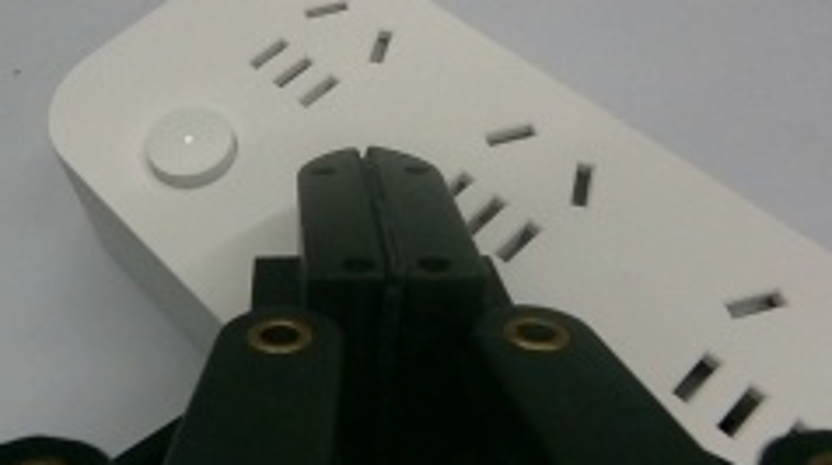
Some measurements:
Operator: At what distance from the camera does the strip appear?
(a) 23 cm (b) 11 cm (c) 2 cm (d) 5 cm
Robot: b
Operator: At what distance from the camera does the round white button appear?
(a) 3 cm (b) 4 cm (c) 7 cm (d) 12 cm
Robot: d
